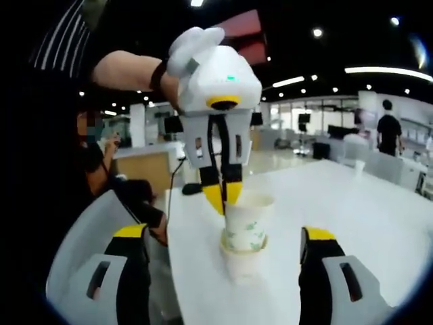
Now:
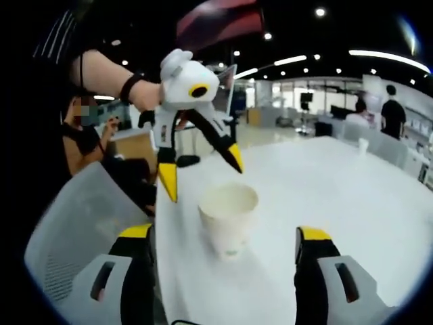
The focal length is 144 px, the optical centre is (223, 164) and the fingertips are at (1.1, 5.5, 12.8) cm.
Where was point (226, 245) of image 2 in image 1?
[240, 270]
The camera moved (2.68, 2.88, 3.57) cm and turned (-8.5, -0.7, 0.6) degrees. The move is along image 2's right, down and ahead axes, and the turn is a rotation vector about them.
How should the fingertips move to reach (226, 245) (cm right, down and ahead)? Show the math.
Match in image 1: (240, 270)
Lens distortion: too large to triangulate
Depth by eye ≈ 15.9 cm
Right of the camera ≈ 0.3 cm
Down from the camera ≈ 10.0 cm
From the fingertips = (right, down, depth) − fingertips = (0.3, 10.0, 15.9) − (1.1, 5.5, 12.8) = (-0.8, 4.5, 3.1) cm
Between the fingers? no
